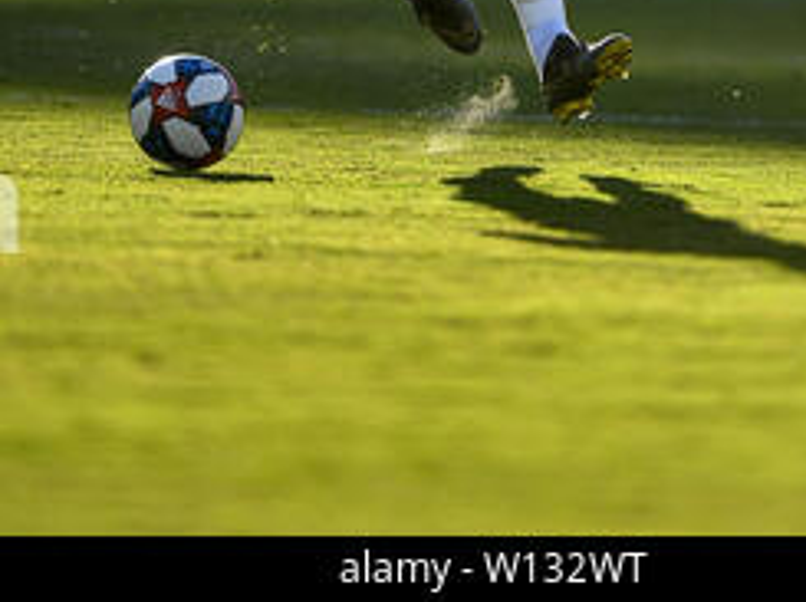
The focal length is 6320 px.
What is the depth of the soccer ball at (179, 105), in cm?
1382.8
